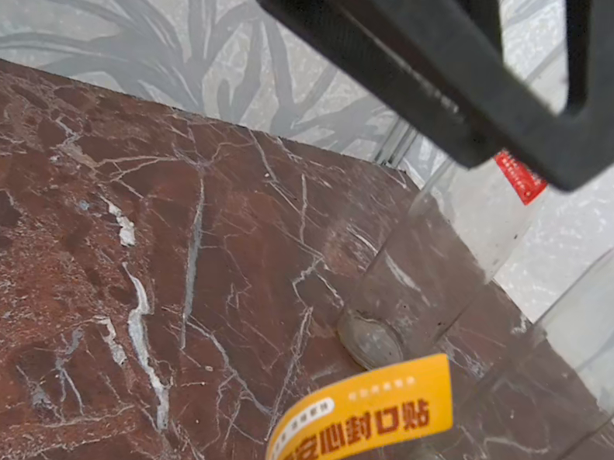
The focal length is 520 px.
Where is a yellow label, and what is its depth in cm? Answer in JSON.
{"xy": [383, 407], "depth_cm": 12.6}
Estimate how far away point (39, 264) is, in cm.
33.6
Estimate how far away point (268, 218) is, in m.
0.508
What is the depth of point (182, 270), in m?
0.394
